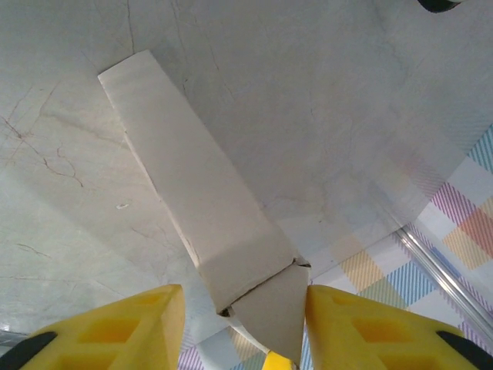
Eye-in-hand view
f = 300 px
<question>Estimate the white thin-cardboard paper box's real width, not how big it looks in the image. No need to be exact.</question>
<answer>3cm</answer>
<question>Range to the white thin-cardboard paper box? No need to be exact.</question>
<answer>9cm</answer>
